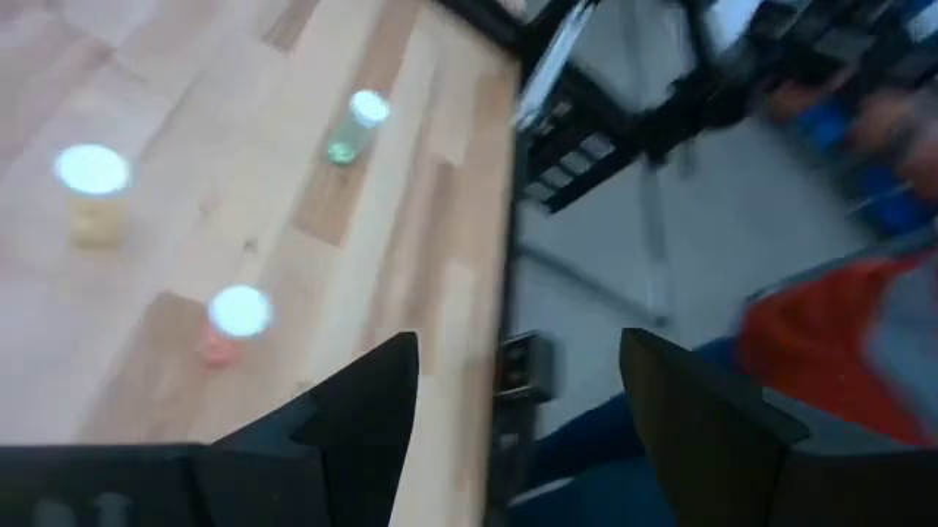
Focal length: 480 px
**Question:** Vertically, in the tool's frame, how far is it from the tool tip's line to the white cap seen at (93, 170)?
**Answer:** Up 2.4 centimetres.

**Question:** what is distance of the small medicine bottle seen at (239, 306) to the camera
**Answer:** 23.1 centimetres.

**Question:** Estimate how far the small medicine bottle seen at (239, 306) sits to the left or right of the gripper tips.
**Answer:** Left 12.5 centimetres.

**Question:** For alignment with the white cap seen at (93, 170), what lateral step should the arm take?
**Answer:** Left 18.6 centimetres.

**Question:** find the forward offset of the white cap seen at (93, 170) from the fingertips along the approach axis
**Answer:** 12.1 centimetres.

